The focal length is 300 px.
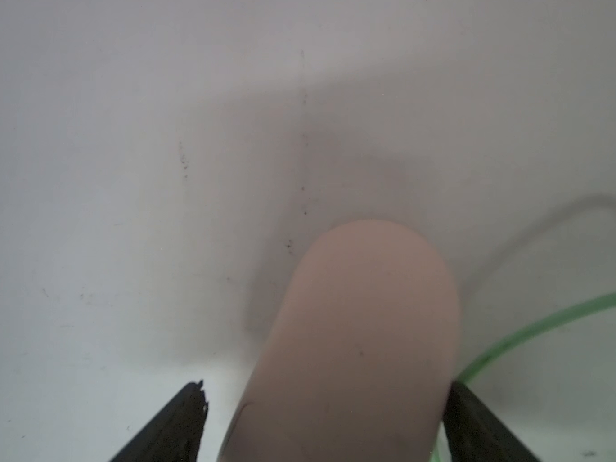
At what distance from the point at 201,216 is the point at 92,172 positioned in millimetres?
54

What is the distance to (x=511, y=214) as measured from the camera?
0.105 m

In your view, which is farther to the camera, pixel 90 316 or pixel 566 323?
pixel 90 316

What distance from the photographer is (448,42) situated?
0.366 ft

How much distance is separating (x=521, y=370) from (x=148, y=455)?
0.378 ft

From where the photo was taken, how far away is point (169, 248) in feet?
0.423

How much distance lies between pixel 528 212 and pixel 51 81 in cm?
20.8

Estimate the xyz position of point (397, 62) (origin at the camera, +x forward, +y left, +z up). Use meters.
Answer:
(0.115, -0.035, 0.061)

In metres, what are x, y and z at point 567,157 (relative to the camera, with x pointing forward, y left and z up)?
(0.102, -0.093, 0.024)

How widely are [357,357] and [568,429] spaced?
0.081 metres

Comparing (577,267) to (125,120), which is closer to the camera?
(577,267)

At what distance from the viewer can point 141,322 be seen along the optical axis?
13.0 centimetres

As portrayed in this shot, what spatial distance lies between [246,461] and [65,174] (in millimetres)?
134

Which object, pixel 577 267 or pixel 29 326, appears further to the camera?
pixel 29 326

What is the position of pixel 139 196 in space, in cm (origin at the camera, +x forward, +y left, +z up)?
(13.2, 7.1, 1.4)

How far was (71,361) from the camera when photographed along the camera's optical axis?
13.6 cm

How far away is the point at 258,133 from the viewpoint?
0.407ft

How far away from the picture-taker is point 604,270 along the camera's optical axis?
0.325 feet

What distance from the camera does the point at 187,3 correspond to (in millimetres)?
132

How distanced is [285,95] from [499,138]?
0.273 ft

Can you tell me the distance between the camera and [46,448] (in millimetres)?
137
